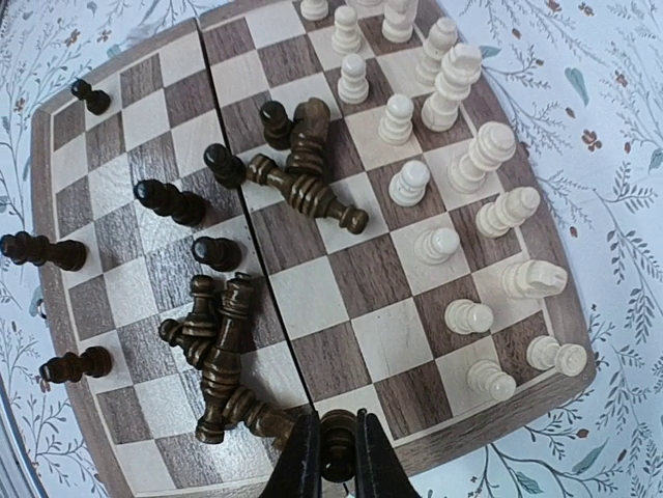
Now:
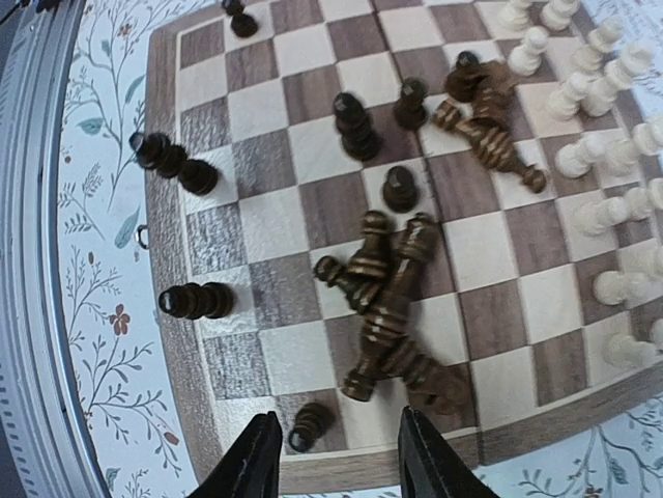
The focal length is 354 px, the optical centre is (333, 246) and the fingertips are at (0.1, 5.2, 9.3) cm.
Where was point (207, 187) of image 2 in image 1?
[78, 264]
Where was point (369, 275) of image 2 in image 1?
[197, 335]
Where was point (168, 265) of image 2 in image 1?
[61, 332]
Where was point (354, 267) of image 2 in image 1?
[185, 329]
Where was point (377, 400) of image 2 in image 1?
[236, 440]
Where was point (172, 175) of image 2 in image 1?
[43, 263]
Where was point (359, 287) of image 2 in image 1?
[190, 347]
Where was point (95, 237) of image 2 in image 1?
[14, 307]
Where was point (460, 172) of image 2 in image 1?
[281, 223]
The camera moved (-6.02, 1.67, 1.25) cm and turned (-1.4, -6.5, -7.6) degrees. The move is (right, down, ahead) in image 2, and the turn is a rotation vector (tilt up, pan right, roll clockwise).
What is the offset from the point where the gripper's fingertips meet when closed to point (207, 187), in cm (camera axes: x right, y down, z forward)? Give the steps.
In image 1: (78, 264)
Lens distortion: too large to triangulate
Depth by eye ~ 16.1 cm
Right of the camera ~ -6.0 cm
Down from the camera ~ -2.8 cm
Offset = (right, down, depth) - fingertips = (-6.0, -2.8, 16.1) - (0.1, 5.2, 9.3) = (-6.1, -8.0, 6.8) cm
Between the fingers? no
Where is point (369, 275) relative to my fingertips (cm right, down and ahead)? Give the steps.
In image 1: (197, 335)
Lens distortion: too large to triangulate
Depth by eye ~ 13.6 cm
Right of the camera = (x - centre x) * depth / focal length = (369 - 333) * 13.6 / 354 = 1.4 cm
Down from the camera = (y - centre y) * depth / focal length = (275 - 246) * 13.6 / 354 = 1.1 cm
Offset = (right, down, depth) - fingertips = (1.4, 1.1, 13.6) - (0.1, 5.2, 9.3) = (1.3, -4.1, 4.3) cm
Between the fingers? no
